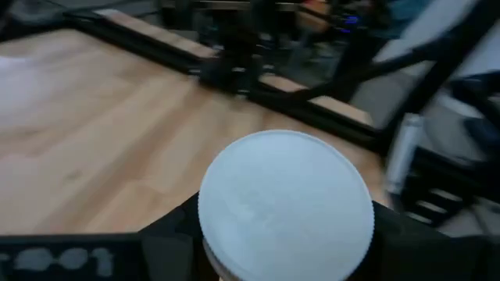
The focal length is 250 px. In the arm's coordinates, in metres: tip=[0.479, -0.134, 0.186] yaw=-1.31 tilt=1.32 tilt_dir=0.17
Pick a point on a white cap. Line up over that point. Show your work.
White cap: pixel (285, 207)
Where the gripper would land: below the image
Gap right in the image: about -0.010 m
Gap up in the image: about -0.034 m (as if seen from straight overhead; perspective puts the point's pixel above the landing spot)
Image right, in the arm's axes = (cos(yaw), sin(yaw)) = (cos(-1.31), sin(-1.31)) = (0.258, -0.966)
Image up, in the arm's axes = (-sin(yaw), cos(yaw)) = (0.966, 0.258)
Move = gap right * image right + gap up * image up = -0.010 * (0.258, -0.966) + (-0.034) * (0.966, 0.258) = (-0.035, 0.001) m
New position = tip + move = (0.479, -0.134) + (-0.035, 0.001) = (0.444, -0.133) m
Distance to move = sqrt((-0.035)^2 + 0.001^2) = 0.035 m
Already lined up (within 0.02 m)? 0.035 >= 0.02, so no
